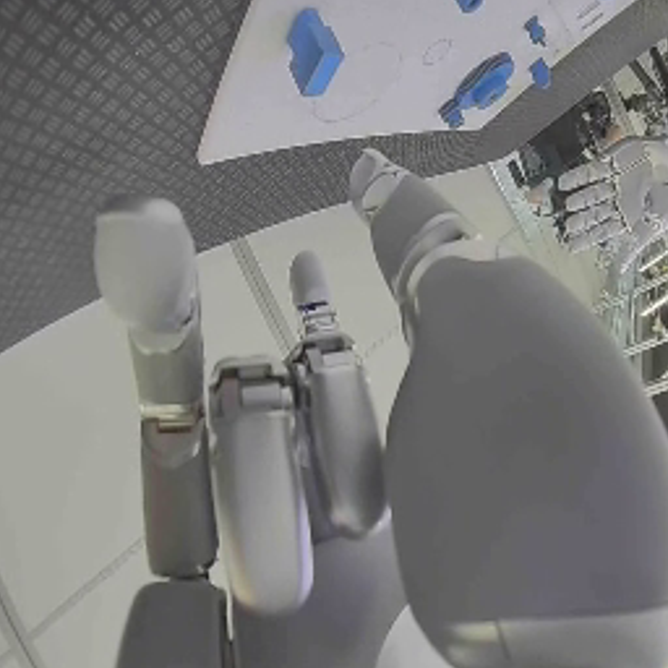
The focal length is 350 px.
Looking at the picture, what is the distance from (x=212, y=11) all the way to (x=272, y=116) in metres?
0.079

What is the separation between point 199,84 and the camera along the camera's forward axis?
0.490 ft

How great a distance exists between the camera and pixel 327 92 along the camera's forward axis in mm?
200

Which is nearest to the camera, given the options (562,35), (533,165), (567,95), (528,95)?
(562,35)

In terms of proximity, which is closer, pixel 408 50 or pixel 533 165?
pixel 408 50

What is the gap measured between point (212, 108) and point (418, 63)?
0.144 meters

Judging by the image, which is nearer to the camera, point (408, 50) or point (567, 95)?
point (408, 50)

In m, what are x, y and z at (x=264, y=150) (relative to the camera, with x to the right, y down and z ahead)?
(-0.049, -0.098, 0.227)

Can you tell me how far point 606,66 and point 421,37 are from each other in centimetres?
53.8

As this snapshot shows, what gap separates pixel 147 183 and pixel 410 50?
175 mm

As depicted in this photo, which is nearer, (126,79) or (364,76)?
(126,79)

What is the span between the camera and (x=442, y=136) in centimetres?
40.9

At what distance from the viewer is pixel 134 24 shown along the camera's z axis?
104 mm

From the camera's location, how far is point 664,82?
1.704ft

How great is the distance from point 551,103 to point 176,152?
2.066 ft

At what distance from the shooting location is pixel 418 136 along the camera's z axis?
0.365 m

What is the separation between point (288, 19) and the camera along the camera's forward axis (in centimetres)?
13.3

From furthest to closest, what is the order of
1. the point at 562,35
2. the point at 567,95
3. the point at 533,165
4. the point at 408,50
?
the point at 533,165 > the point at 567,95 > the point at 562,35 > the point at 408,50

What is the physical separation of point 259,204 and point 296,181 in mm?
37

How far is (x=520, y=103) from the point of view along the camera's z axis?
423 mm

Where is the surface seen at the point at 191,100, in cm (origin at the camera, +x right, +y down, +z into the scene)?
(-7.3, -9.0, 15.5)

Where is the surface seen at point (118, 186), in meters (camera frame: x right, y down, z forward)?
(-0.122, -0.062, 0.174)

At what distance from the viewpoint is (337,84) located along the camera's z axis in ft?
0.647
